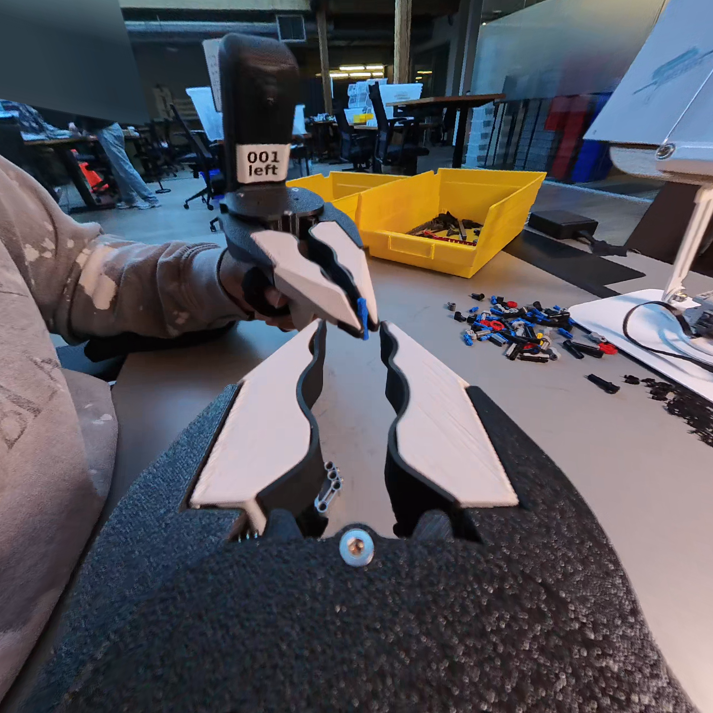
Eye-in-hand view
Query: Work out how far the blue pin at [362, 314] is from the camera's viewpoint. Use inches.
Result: about 6.6 inches
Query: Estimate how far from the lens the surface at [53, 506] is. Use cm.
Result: about 17.7 centimetres
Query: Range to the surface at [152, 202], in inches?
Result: about 166.0 inches
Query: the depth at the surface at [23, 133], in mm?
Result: about 2956 millimetres
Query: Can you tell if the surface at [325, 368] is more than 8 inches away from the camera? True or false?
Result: true
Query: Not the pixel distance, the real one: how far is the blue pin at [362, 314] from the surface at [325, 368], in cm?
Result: about 15.1 centimetres
